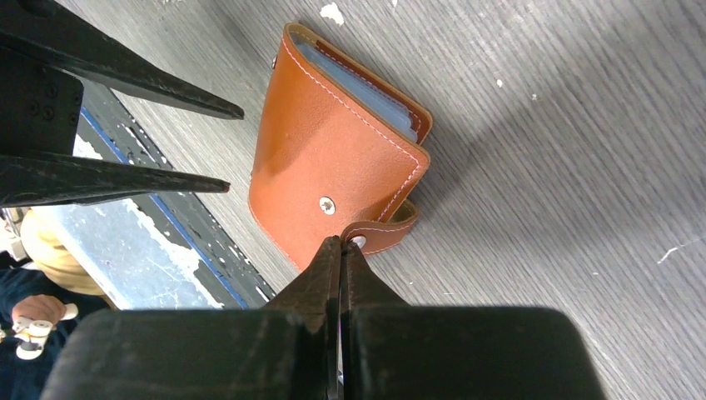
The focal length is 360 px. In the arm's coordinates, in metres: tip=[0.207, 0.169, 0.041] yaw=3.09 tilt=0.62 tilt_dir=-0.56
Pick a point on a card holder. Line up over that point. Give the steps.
Card holder: at (341, 162)
Going straight down, the gripper lands at: (381, 207)
Offset right in the image ≈ -0.006 m
Offset up in the image ≈ 0.034 m
Image right, in the arm's axes = (cos(yaw), sin(yaw)) = (cos(3.09), sin(3.09)) = (-0.999, 0.052)
Image up, in the arm's axes = (-sin(yaw), cos(yaw)) = (-0.052, -0.999)
Move = offset right × image right + offset up × image up = -0.006 × (-0.999, 0.052) + 0.034 × (-0.052, -0.999) = (0.004, -0.034) m
Target = tip + move = (0.207, 0.169) + (0.004, -0.034) = (0.211, 0.135) m
Length of the move = √(0.004² + (-0.034)²) = 0.034 m
Already lined up (within 0.02 m)? 0.034 ≥ 0.02, so no
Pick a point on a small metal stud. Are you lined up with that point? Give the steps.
Small metal stud: at (327, 204)
Going straight down, the gripper lands at: (381, 207)
Offset right in the image ≈ -0.013 m
Offset up in the image ≈ 0.012 m
Image right, in the arm's axes = (cos(yaw), sin(yaw)) = (cos(3.09), sin(3.09)) = (-0.999, 0.052)
Image up, in the arm's axes = (-sin(yaw), cos(yaw)) = (-0.052, -0.999)
Move = offset right × image right + offset up × image up = -0.013 × (-0.999, 0.052) + 0.012 × (-0.052, -0.999) = (0.012, -0.013) m
Target = tip + move = (0.207, 0.169) + (0.012, -0.013) = (0.219, 0.156) m
Length of the move = √(0.012² + (-0.013)²) = 0.018 m
Lined up (within 0.02 m)? 0.018 < 0.02, so yes
